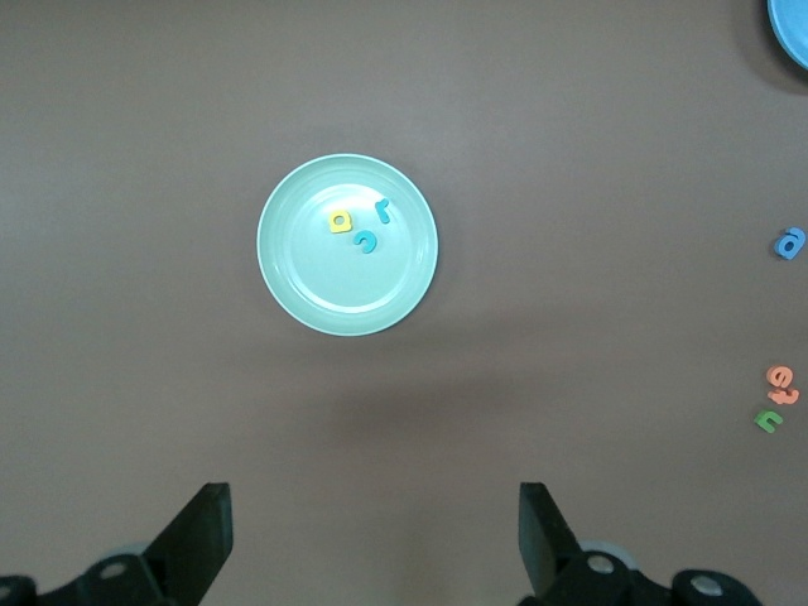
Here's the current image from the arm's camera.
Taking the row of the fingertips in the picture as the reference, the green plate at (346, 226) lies above it.
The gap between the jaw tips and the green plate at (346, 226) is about 40.9cm.
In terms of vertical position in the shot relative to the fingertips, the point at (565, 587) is further down.
